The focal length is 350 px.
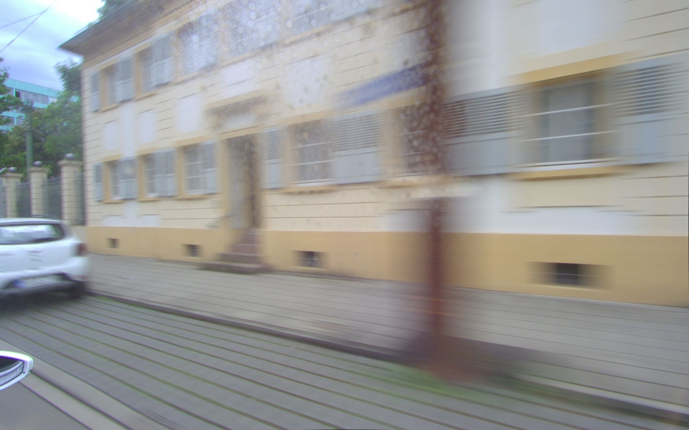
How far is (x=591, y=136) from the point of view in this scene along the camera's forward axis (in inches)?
208

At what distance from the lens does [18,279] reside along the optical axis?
5672 millimetres

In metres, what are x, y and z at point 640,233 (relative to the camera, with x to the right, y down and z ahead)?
(4.08, 0.15, 4.87)

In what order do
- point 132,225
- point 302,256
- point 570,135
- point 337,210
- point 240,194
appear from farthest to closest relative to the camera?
point 132,225 → point 240,194 → point 302,256 → point 337,210 → point 570,135

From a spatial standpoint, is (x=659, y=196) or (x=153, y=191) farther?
(x=153, y=191)

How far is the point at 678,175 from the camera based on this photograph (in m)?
4.66

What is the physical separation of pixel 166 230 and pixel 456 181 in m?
9.84

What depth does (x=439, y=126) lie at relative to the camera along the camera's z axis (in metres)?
2.96

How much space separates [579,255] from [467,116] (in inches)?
138

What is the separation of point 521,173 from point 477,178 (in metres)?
0.67

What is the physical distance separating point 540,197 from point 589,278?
1.35 meters

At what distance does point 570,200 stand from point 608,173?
1.90ft

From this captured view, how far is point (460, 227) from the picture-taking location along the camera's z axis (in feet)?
9.74

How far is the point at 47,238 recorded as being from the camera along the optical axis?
7332 millimetres

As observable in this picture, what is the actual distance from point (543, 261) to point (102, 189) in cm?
1421

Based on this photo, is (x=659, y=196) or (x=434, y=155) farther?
(x=659, y=196)

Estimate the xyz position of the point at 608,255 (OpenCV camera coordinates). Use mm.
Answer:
(3778, 470, 5049)

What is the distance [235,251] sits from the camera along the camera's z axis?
900 centimetres

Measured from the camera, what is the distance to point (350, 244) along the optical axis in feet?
23.5

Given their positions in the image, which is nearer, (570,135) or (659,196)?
(659,196)

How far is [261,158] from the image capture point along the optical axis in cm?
833

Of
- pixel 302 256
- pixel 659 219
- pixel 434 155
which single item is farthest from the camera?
pixel 302 256

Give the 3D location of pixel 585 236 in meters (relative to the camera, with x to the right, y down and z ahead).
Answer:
(3.53, 0.21, 5.17)
